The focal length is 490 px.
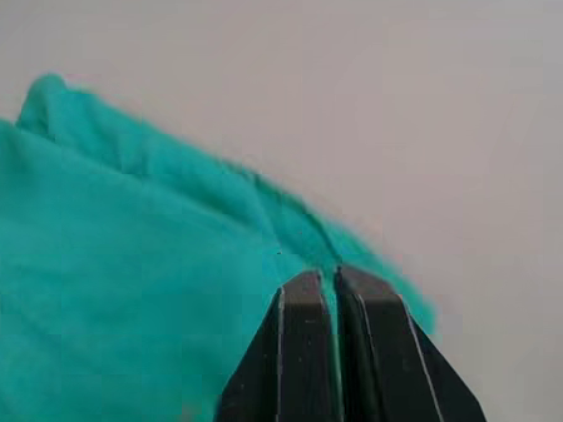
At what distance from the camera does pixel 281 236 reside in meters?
0.213

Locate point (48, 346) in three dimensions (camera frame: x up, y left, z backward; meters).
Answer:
(-0.057, 0.099, -0.209)

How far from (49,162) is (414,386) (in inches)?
10.49

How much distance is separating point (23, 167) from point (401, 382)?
0.276 meters

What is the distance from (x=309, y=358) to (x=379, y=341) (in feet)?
0.034

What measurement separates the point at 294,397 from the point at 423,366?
18 mm

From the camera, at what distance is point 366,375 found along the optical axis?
2.55 inches

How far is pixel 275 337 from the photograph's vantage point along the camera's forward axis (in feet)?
0.230

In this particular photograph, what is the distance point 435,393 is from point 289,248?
5.81 inches

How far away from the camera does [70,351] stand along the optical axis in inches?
8.01

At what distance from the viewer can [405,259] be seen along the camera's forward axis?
7.62 inches

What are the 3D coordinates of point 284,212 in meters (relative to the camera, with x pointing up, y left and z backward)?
(-0.001, -0.001, -0.221)

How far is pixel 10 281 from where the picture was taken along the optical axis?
238mm

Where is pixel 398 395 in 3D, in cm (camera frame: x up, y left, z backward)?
(-2.3, -1.5, -6.1)

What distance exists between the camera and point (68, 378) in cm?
19.5

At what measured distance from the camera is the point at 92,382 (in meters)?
0.190

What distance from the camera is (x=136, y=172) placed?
0.261 metres
